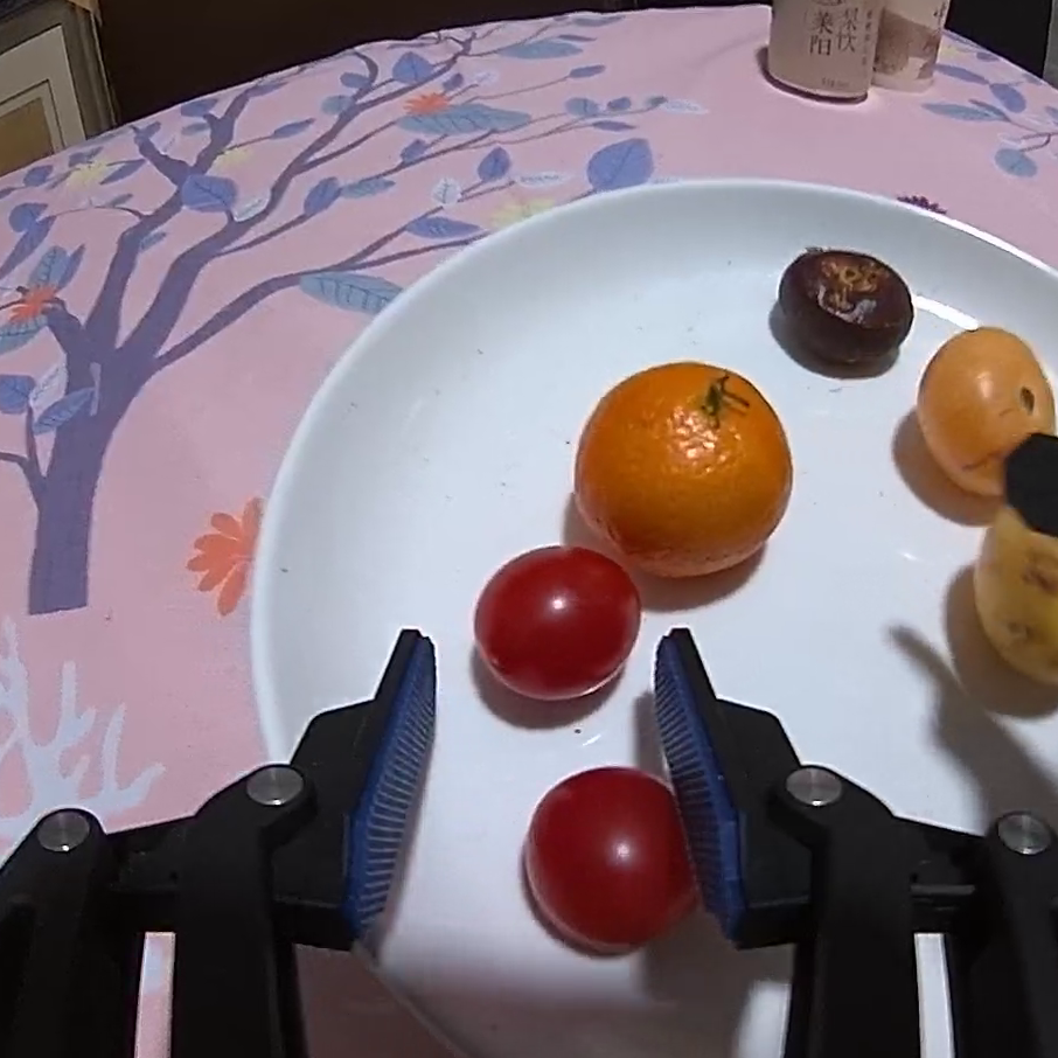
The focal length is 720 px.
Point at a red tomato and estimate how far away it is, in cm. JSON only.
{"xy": [557, 620], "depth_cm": 12.3}
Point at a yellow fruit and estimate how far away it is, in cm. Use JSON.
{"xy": [1051, 604], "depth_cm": 11.7}
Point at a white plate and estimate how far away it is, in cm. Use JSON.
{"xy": [427, 467], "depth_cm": 16.7}
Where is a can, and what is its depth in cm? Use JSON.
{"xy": [823, 8], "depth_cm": 31.2}
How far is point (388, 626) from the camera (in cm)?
14.1
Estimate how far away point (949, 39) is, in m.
0.443
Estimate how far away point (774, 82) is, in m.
0.367
